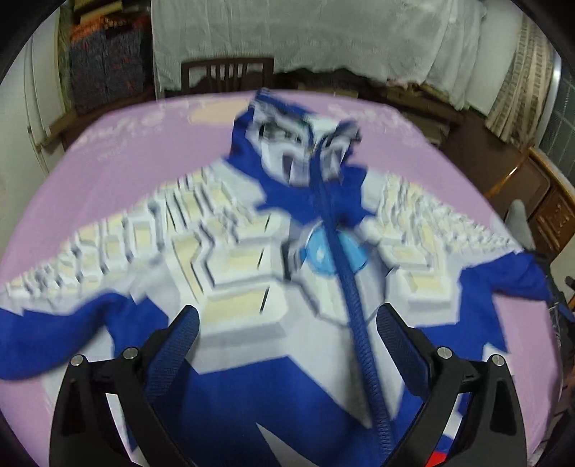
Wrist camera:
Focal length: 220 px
Under 3.7in from the camera, the blue-and-white zip jacket near (288,230)? (yes/no)
No.
Determine the distance from the pink table cover near (119,151) to the blue-and-white zip jacket near (288,230).
About 13.3in.
distance from the surface at (428,282) to the surface at (394,351)?
About 5.1in.
Give me the depth of the pink table cover near (119,151).
About 10.8in.
So how far away from us is the surface at (394,351) in this picture?
About 3.5in.
how far is the surface at (416,380) from the surface at (326,148) in real life
About 10.5in.
